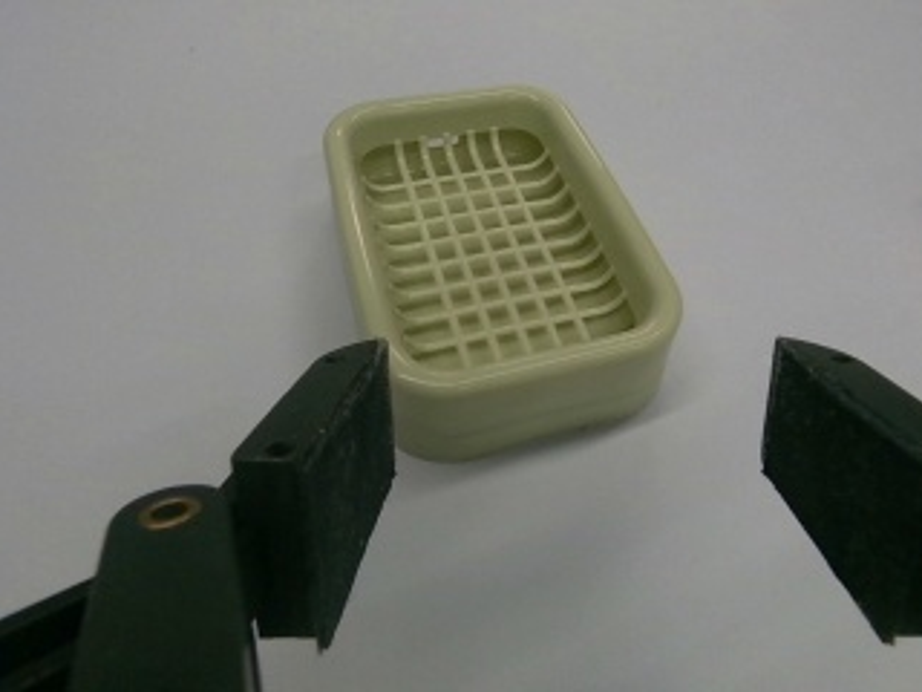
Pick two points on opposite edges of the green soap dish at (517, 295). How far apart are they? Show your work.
Real span ≈ 8.4 cm
Opposite edges: (356, 298), (637, 221)
Span in pixels = √((637 - 356)² + (298 - 221)²) = 291 px
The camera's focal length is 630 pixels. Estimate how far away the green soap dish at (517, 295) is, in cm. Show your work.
Depth = focal length × real span / span in pixels = 630 × 8.4 / 291 = 18.2 cm
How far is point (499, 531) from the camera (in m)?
0.16
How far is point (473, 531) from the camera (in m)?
0.16
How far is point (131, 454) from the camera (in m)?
0.17
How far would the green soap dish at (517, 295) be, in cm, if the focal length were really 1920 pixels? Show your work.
Depth = focal length × real span / span in pixels = 1920 × 8.4 / 291 = 55.4 cm
